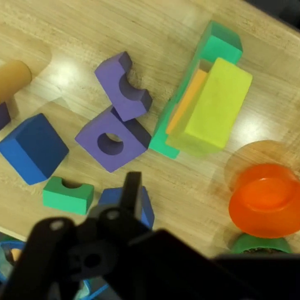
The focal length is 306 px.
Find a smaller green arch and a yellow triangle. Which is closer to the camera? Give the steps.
Smaller green arch: pixel (69, 199), depth ≈ 50.5 cm
Yellow triangle: pixel (221, 106), depth ≈ 26.6 cm
Comparison: 26.6 < 50.5
Closer: yellow triangle
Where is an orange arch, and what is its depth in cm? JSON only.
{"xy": [187, 102], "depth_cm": 29.4}
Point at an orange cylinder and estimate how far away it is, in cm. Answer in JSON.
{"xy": [2, 83], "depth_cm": 37.3}
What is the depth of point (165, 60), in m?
0.39
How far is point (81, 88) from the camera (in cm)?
42.9
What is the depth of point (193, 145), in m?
0.28
